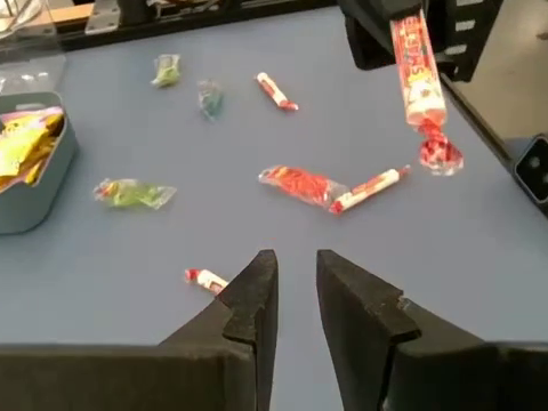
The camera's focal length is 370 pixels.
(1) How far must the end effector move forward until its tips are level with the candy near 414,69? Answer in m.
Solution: I'd say 0.034 metres.
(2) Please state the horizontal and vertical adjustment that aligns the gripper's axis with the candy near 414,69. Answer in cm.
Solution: The alignment correction needed for the candy near 414,69 in the gripper frame is 4.1 centimetres to the right and 5.7 centimetres up.
